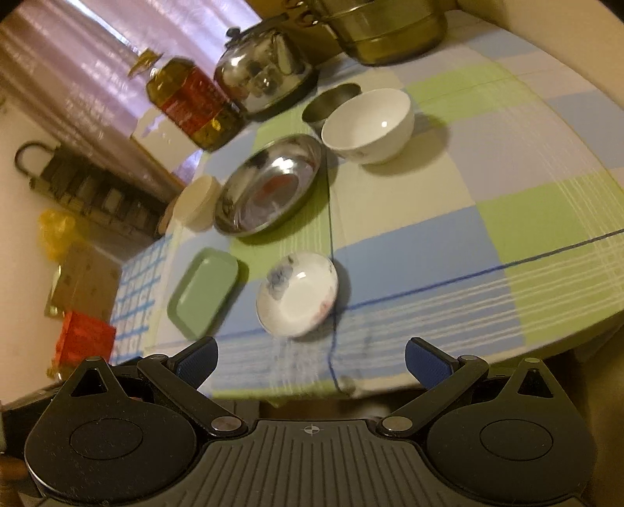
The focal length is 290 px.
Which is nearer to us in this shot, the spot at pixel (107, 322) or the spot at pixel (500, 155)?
The spot at pixel (500, 155).

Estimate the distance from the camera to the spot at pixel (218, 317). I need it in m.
0.396 metres.

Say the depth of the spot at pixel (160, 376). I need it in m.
0.072 metres.

